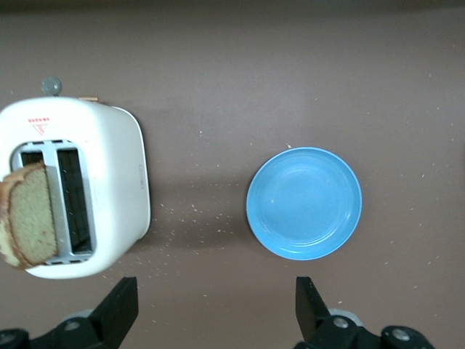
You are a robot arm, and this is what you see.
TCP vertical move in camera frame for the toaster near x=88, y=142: up
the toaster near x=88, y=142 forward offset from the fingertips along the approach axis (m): 0.167
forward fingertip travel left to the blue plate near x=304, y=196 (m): 0.334
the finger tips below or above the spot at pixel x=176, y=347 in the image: above
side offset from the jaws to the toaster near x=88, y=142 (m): 0.159 left
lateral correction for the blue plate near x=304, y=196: right
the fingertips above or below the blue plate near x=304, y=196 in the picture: below
